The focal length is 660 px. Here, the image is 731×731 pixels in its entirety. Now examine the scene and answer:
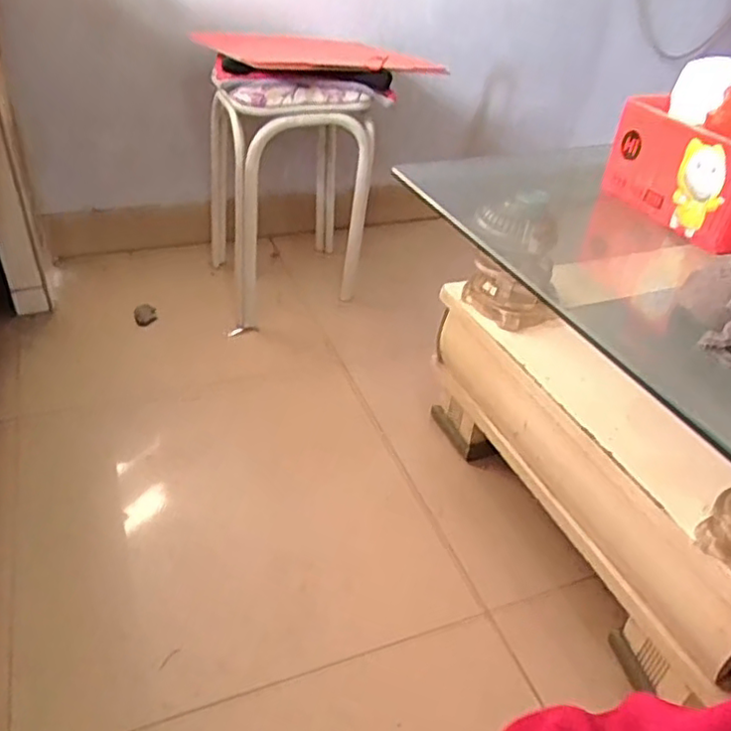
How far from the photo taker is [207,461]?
1096mm

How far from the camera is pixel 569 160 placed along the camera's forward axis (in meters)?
1.15

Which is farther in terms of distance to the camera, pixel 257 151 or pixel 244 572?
pixel 257 151

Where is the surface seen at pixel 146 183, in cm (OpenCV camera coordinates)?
(-50.9, -42.3, 153.0)

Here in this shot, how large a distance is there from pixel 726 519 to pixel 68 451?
38.90 inches

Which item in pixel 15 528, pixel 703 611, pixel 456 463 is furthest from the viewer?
pixel 456 463

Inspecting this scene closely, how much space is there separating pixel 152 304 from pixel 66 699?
2.695ft

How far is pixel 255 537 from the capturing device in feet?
3.04

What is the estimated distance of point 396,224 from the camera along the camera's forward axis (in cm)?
175.6

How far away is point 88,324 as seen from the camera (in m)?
1.31

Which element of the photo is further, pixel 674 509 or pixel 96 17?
pixel 96 17

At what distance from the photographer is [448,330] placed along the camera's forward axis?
1.03 metres

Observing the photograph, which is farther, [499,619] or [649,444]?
[499,619]

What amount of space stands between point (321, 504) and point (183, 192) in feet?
2.95

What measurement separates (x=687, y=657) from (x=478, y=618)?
254 millimetres

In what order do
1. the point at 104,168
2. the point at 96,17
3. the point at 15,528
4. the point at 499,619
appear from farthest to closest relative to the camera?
the point at 104,168
the point at 96,17
the point at 15,528
the point at 499,619

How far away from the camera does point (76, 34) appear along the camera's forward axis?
125.6 cm

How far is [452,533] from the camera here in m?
1.01

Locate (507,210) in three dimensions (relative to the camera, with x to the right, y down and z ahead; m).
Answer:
(0.189, -0.208, 0.883)

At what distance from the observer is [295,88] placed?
112.9 cm

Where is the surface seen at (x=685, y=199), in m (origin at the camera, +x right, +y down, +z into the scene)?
(0.388, -0.201, 0.801)

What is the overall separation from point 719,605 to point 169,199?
4.518ft

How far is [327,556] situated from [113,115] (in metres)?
1.05
